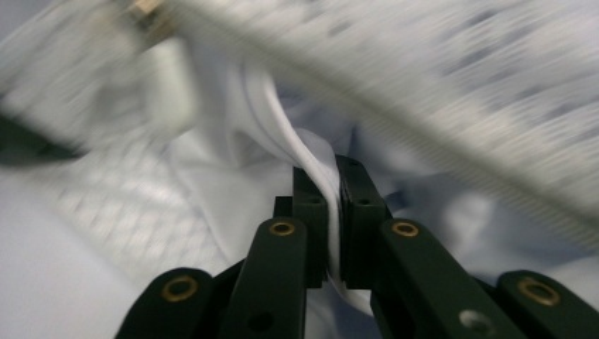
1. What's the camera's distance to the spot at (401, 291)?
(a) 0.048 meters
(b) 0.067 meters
(b)
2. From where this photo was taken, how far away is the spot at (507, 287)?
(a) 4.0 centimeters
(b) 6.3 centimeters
(b)
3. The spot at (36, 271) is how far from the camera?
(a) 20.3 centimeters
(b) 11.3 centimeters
(b)
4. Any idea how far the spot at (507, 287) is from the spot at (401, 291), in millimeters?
21 millimeters
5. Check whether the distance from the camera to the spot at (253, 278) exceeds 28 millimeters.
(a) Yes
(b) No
(a)
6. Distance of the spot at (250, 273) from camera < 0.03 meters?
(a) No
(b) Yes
(a)
